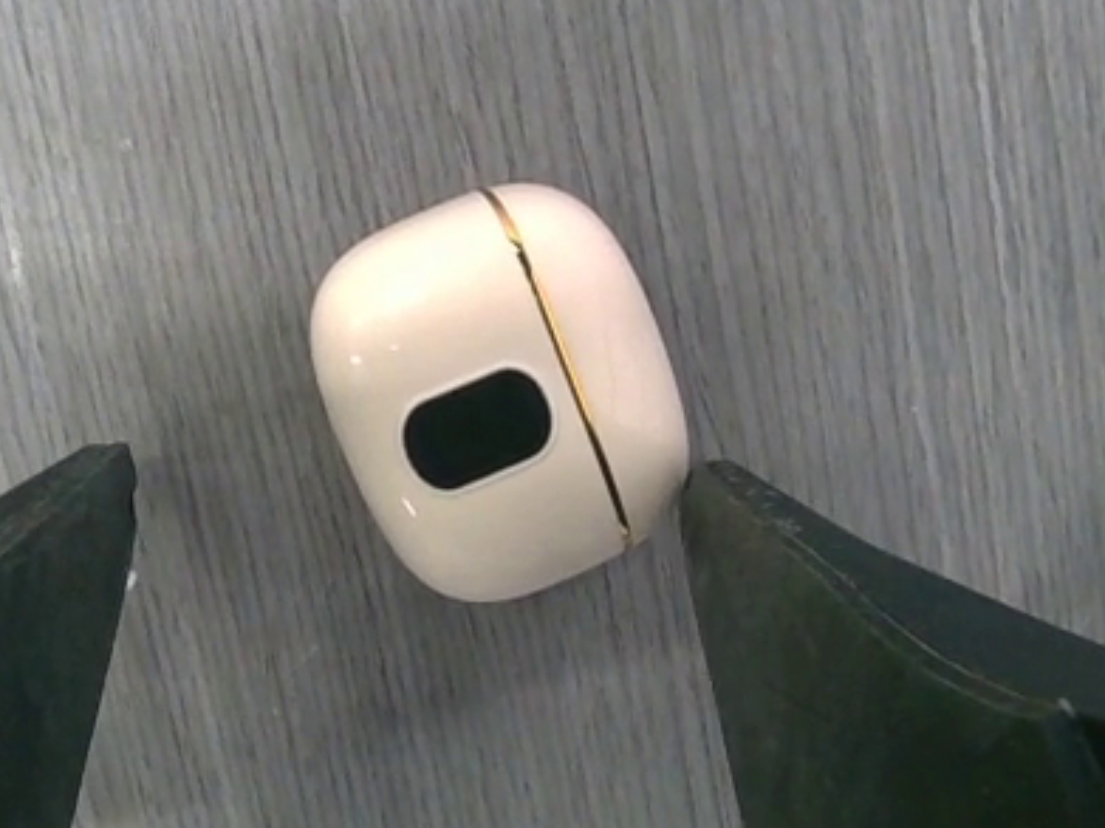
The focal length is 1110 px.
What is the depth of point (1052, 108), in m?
0.170
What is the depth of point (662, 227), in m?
0.163
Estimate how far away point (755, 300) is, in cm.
16.7
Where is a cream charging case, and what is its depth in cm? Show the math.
Location: (495, 380)
Edge pixels: (427, 213), (577, 573)
Apparent size = sqrt((577 - 427)^2 + (573 - 213)^2) = 390 px
Physical size ≈ 5.1 cm
Distance from the camera = focal length * physical size / apparent size = 1110 * 5.1 / 390 = 14.5 cm
